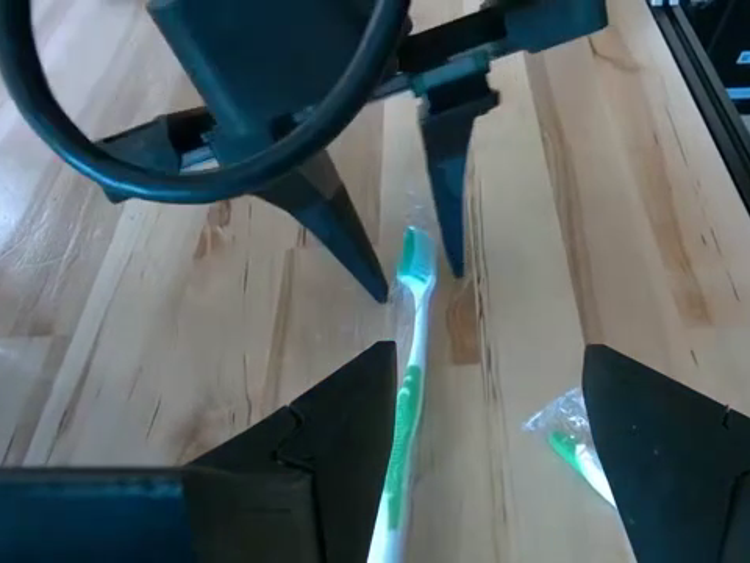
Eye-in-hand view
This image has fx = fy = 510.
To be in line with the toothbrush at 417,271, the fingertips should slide 0.9 in to the left.
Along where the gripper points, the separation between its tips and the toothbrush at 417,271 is 4.5 in.
